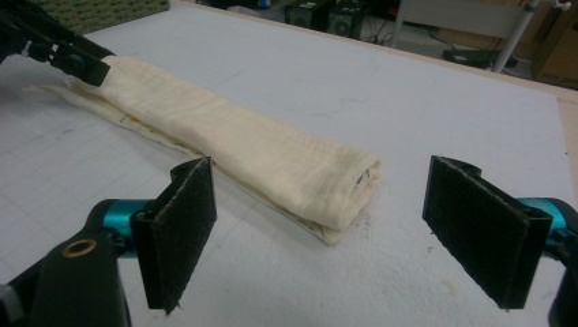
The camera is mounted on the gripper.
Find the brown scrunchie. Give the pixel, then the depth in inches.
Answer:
I don't see a brown scrunchie.
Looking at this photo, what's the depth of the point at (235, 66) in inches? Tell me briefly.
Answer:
The point at (235, 66) lies at roughly 14.3 in from the camera.
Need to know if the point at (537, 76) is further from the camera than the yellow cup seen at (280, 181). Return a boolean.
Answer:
I can't find the yellow cup in this picture.
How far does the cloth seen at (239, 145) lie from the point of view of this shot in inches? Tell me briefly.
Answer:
From the lens, the cloth seen at (239, 145) is about 8.4 in away.
